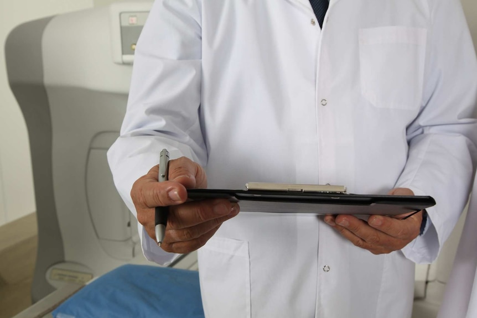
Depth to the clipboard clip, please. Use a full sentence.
The z-distance from the camera to the clipboard clip is 0.866m.

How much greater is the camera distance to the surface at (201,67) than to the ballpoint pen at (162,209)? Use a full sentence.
From the camera, the surface at (201,67) is more distant than the ballpoint pen at (162,209) by 0.282m.

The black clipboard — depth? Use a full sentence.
Looking through the camera, the black clipboard is about 0.848m away.

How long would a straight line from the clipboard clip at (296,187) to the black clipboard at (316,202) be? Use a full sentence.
A straight line from the clipboard clip at (296,187) to the black clipboard at (316,202) would be 0.034m long.

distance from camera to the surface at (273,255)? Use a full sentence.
Looking through the camera, the surface at (273,255) is about 1.132m away.

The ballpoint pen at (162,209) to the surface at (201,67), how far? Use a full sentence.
Measured in 3D, the distance from the ballpoint pen at (162,209) to the surface at (201,67) is 0.356m.

